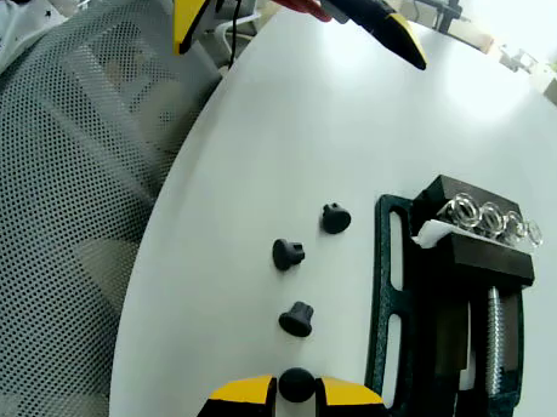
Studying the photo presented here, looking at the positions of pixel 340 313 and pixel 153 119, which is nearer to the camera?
pixel 340 313

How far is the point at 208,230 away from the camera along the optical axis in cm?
16.2

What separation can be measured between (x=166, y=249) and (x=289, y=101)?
172 millimetres

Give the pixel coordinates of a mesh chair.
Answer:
(35, 250)

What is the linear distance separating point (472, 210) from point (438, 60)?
41.2 cm

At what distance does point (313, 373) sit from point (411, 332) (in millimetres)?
62

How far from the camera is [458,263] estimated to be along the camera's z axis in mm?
105

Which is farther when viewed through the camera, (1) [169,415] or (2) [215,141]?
(2) [215,141]

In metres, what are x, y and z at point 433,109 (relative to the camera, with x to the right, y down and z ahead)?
(0.176, -0.125, 0.247)

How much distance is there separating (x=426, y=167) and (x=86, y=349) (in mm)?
300

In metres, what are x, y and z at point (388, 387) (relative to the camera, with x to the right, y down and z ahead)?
(0.062, 0.098, 0.109)

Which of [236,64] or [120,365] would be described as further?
[236,64]

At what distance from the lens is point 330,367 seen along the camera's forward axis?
0.387 feet

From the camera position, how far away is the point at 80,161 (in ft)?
0.503

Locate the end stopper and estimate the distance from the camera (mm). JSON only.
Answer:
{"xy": [296, 383], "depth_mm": 102}

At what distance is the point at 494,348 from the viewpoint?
0.085 m

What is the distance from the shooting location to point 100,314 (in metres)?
0.140

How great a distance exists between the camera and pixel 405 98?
25.2 cm

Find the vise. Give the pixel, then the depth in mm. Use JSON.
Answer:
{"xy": [459, 298], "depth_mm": 114}

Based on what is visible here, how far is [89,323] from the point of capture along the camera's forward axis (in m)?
0.131
